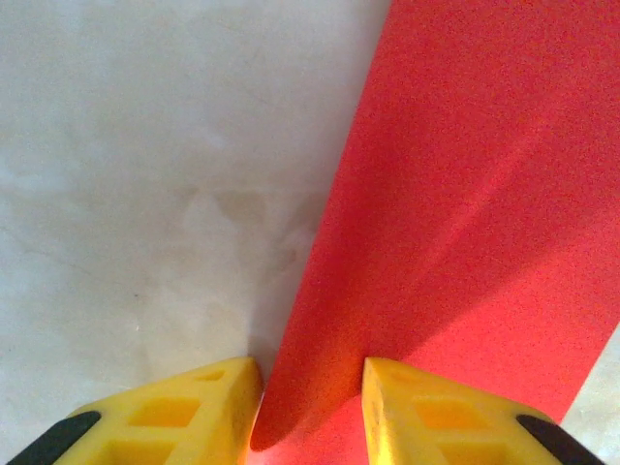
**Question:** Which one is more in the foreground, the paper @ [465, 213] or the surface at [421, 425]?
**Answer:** The surface at [421, 425], it seems.

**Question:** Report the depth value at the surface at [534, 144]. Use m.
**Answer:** Looks like 0.087 meters.

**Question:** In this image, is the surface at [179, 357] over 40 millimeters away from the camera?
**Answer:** Yes.

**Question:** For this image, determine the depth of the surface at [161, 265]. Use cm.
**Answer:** The surface at [161, 265] sits about 8.0 centimeters away.

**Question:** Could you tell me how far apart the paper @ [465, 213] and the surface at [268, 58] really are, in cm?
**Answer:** Around 5.5 centimeters.

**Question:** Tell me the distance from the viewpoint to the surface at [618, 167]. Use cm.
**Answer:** The camera is 9.2 centimeters from the surface at [618, 167].

